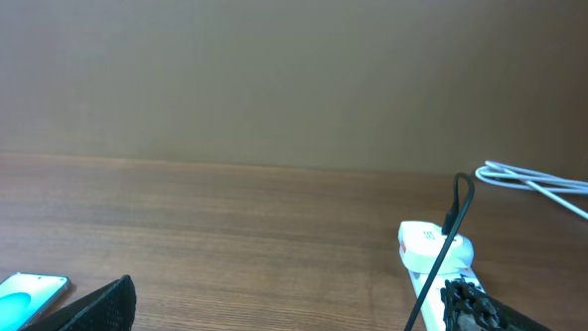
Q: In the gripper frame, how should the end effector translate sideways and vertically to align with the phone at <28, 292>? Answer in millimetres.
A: 267 to the left, 169 down
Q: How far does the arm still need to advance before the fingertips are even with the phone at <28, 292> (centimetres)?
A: 17.2
